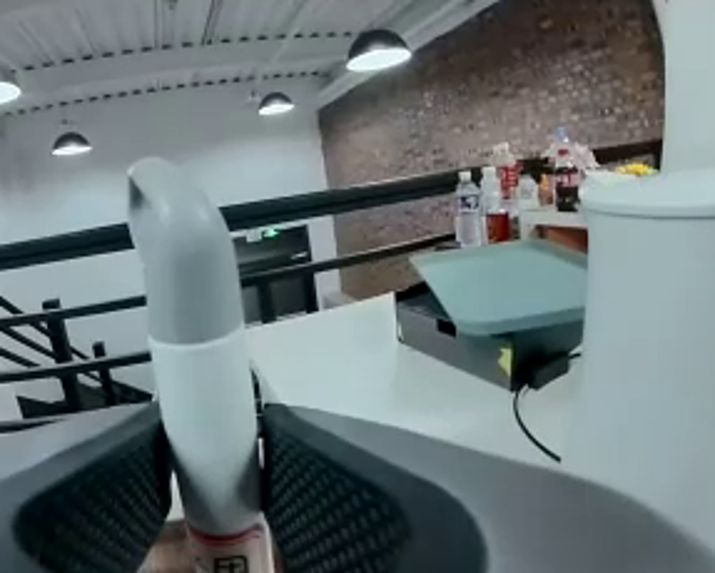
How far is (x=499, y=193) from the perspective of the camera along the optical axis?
3.956 ft

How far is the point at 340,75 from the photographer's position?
564.5 cm

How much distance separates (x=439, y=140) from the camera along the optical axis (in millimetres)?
4272

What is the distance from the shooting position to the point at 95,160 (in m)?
4.562

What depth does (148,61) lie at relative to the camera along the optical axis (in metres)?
3.524

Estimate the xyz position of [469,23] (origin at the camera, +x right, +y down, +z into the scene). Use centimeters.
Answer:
(129.6, -252.2, 336.9)

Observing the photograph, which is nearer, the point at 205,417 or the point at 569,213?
the point at 205,417

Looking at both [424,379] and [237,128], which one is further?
[237,128]

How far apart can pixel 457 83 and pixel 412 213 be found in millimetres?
1678

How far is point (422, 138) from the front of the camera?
4481mm

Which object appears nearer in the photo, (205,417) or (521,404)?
(205,417)

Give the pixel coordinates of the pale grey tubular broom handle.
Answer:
[188, 317]

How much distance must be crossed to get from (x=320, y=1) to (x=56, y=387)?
5.441 m

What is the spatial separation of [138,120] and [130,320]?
319.6 centimetres

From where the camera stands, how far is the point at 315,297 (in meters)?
6.634

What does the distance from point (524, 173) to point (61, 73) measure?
4828 mm

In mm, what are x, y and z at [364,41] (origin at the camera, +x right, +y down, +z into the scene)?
(163, -1833, 2569)

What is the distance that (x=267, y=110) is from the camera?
15.759 feet
